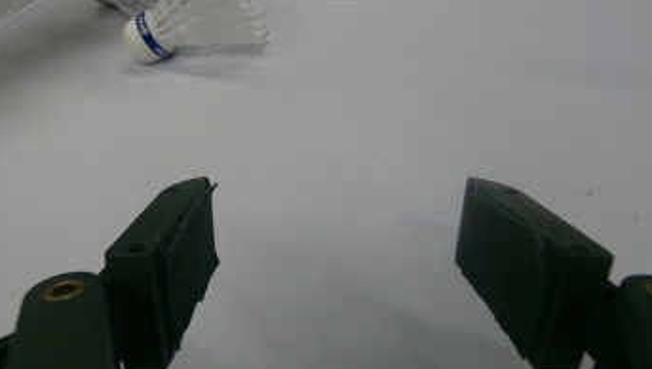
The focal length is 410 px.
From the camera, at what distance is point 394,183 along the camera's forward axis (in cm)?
15.6

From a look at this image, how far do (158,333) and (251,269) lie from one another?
7.3 centimetres

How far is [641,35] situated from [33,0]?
43.3cm

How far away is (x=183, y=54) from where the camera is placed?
0.245 meters

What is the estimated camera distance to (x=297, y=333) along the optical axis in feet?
0.401

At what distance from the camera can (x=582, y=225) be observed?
135mm

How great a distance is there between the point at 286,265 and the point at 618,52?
174 millimetres

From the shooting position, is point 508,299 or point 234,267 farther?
point 234,267

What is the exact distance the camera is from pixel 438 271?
0.130 m

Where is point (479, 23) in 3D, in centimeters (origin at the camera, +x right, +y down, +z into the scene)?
(8.0, -8.3, 22.1)

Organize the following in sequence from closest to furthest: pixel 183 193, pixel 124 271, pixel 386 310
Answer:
pixel 124 271, pixel 183 193, pixel 386 310

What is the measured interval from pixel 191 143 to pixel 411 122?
99 millimetres

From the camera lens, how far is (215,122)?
19.7cm

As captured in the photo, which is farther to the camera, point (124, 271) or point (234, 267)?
point (234, 267)

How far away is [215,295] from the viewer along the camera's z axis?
13.4cm

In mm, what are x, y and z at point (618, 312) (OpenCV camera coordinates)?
(44, 20, 64)

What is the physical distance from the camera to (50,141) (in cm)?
20.7

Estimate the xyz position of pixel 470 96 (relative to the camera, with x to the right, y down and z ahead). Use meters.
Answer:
(0.062, -0.038, 0.184)

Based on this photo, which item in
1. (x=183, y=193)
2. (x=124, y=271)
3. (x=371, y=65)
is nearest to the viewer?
(x=124, y=271)

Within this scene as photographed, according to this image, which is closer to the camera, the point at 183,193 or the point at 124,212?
the point at 183,193

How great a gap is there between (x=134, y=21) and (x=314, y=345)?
0.203 m

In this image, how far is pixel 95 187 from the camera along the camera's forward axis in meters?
0.178
